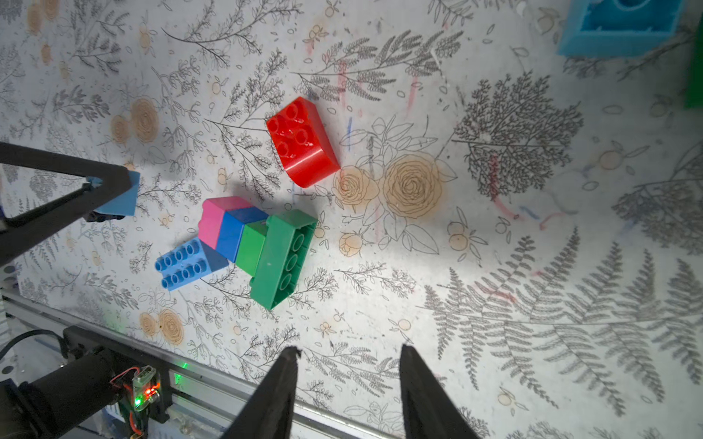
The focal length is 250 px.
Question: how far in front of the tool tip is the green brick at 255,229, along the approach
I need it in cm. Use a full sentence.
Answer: Measured along the approach axis, the fingertips are short of the green brick at 255,229 by 8.7 cm.

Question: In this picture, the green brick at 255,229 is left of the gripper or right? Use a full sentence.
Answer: In the photo, the green brick at 255,229 is found to the left of the gripper.

